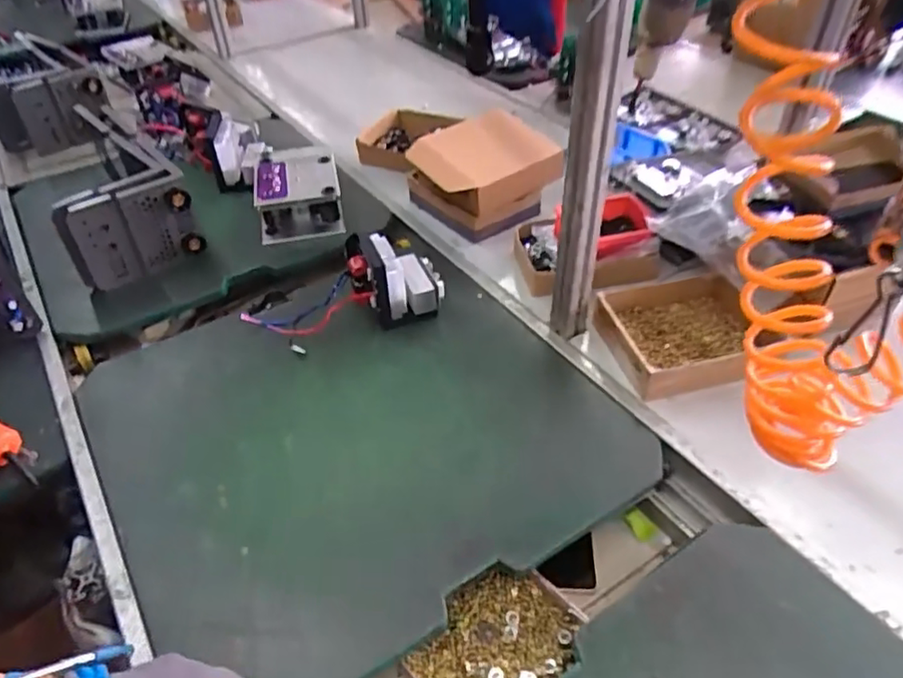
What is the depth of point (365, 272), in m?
0.956
